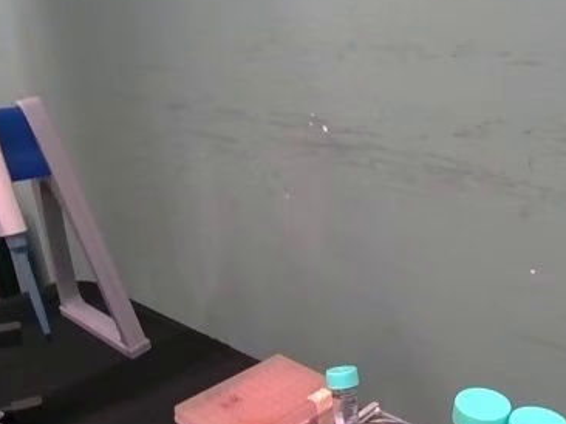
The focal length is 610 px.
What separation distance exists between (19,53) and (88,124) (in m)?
0.299

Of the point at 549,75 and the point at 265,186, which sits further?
the point at 265,186

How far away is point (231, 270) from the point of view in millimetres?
1116

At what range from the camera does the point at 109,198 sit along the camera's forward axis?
137.5 cm

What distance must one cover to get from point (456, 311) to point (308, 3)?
0.452m

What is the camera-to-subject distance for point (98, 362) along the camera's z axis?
653 mm

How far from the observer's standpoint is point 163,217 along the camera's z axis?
1.232m

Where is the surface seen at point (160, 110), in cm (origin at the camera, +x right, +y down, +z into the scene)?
(-21.9, -18.0, 114.3)

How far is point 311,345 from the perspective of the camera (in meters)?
1.006

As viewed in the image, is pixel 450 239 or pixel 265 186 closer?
pixel 450 239

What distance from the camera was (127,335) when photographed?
0.660 metres

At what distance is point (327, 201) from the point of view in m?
0.899

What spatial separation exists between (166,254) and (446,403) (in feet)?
2.180

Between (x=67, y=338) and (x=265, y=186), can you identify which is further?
(x=265, y=186)

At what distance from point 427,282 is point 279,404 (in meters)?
0.387

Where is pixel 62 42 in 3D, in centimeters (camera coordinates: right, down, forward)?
(-45.0, -34.5, 132.7)

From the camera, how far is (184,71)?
3.479ft

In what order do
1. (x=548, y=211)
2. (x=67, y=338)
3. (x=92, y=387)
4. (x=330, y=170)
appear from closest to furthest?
(x=92, y=387)
(x=548, y=211)
(x=67, y=338)
(x=330, y=170)

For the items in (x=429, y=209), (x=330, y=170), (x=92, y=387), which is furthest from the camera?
(x=330, y=170)

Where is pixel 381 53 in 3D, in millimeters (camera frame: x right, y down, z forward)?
(123, -196, 771)

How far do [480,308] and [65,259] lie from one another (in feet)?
1.682

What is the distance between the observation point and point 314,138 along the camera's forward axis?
2.905 feet

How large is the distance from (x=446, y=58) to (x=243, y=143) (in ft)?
1.278
